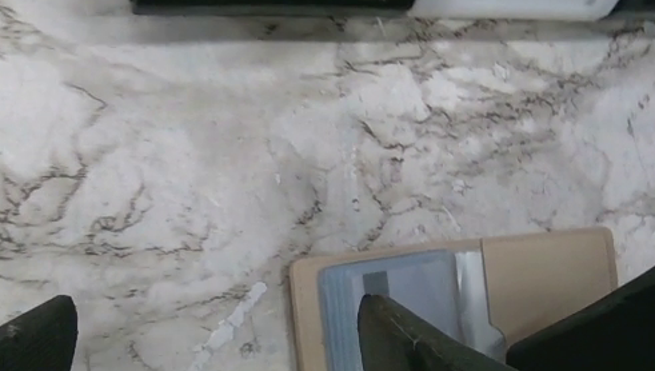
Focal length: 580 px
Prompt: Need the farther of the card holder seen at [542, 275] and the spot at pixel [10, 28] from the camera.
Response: the card holder seen at [542, 275]

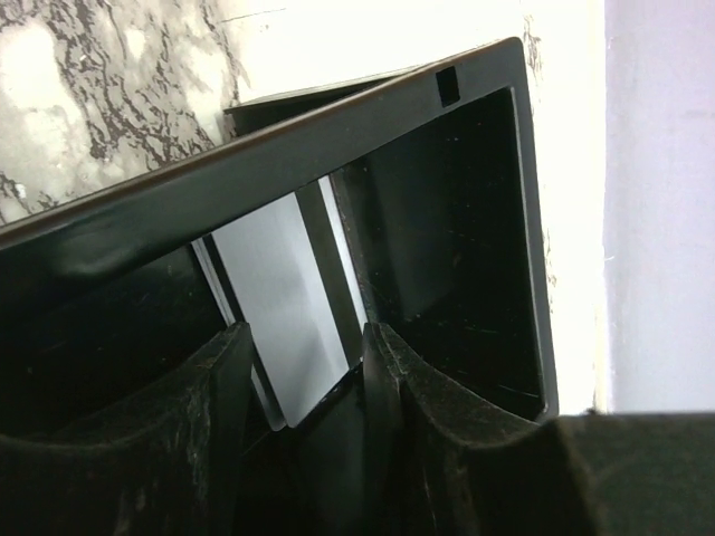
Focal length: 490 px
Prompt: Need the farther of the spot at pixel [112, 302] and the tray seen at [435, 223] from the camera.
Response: the tray seen at [435, 223]

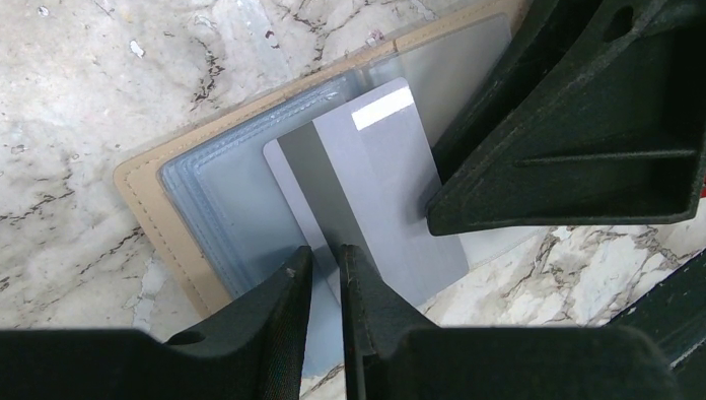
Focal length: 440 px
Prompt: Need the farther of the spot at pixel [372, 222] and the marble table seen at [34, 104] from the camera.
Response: the spot at pixel [372, 222]

